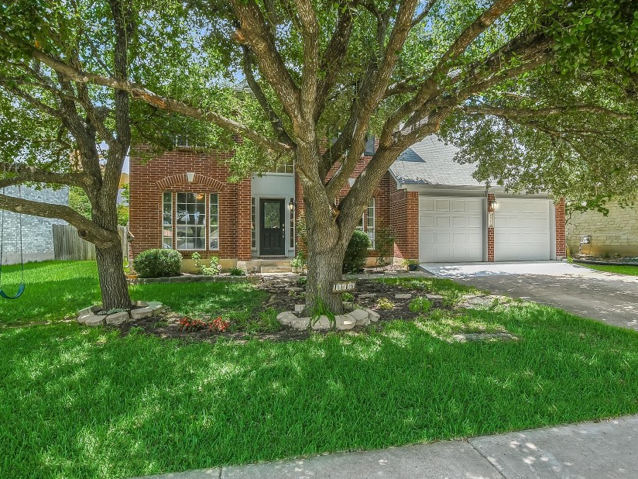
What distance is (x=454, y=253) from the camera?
13.9 m

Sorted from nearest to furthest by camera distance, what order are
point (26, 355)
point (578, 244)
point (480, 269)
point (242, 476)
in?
point (242, 476), point (26, 355), point (480, 269), point (578, 244)

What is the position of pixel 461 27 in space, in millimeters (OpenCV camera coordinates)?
(2682, -3959, 7522)

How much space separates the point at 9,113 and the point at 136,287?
162 inches

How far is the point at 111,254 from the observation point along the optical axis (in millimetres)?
6854

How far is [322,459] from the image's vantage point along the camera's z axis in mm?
2684

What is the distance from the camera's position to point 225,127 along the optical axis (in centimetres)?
556

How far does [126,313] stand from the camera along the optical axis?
6.65m

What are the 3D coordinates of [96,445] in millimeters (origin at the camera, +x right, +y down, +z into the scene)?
(-1451, 1350, 2858)

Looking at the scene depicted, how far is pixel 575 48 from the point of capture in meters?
4.00

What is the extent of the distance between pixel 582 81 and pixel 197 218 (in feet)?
34.7

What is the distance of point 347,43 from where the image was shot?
583 centimetres

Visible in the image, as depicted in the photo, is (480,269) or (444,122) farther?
(480,269)

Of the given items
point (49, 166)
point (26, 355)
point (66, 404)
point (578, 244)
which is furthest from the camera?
point (578, 244)

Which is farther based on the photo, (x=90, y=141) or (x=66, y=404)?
(x=90, y=141)

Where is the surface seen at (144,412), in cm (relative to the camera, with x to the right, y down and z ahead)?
(-133, 133, 330)

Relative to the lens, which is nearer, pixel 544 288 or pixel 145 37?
pixel 145 37

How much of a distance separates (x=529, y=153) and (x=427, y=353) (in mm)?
7623

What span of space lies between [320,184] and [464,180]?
29.8 feet

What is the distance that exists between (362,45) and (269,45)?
10.4 ft

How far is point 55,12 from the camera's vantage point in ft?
16.0

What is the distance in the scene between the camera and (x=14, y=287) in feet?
31.0

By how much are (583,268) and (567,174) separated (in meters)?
4.29
